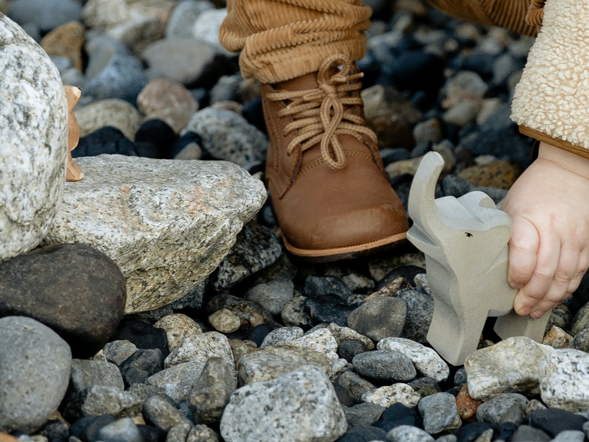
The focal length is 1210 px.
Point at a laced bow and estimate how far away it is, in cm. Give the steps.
Location: (326, 111)
Edges: (324, 161), (341, 54)
Size in the image = sqrt((341 - 324)^2 + (161 - 54)^2) = 108 px
True size ≈ 6.7 cm
Distance = focal length * true size / size in the image = 1210 * 6.7 / 108 = 75.1 cm
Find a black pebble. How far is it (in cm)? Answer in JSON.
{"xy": [354, 439], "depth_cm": 54.4}
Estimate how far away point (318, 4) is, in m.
0.733
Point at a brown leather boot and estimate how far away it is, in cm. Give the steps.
Location: (327, 168)
Edges: (304, 76), (350, 257)
Size in the image = sqrt((350 - 304)^2 + (257 - 76)^2) = 187 px
True size ≈ 11.5 cm
Distance = focal length * true size / size in the image = 1210 * 11.5 / 187 = 74.4 cm
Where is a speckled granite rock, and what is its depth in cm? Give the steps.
Location: (157, 220)
Edges: (54, 222), (257, 210)
Size in the image = sqrt((257 - 54)^2 + (222 - 210)^2) = 203 px
True size ≈ 10.9 cm
Distance = focal length * true size / size in the image = 1210 * 10.9 / 203 = 65.0 cm
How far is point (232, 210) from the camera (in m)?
0.654
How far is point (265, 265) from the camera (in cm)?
71.8
